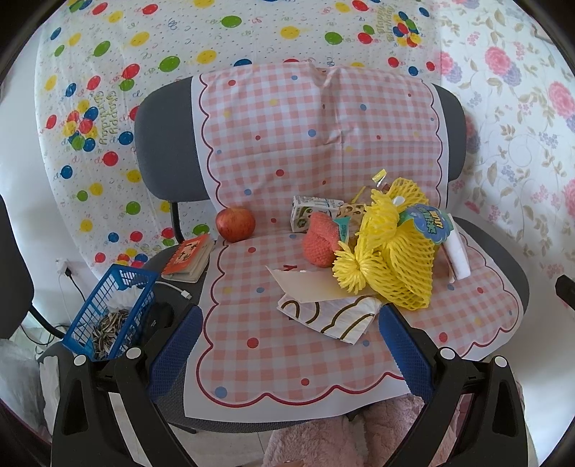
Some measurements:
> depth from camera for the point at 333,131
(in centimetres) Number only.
38.6
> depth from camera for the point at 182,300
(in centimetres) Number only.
32.0
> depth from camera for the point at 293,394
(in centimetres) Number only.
20.4
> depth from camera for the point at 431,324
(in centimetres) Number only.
25.2
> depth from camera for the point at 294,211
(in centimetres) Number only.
42.5
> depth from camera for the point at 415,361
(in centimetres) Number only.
6.9
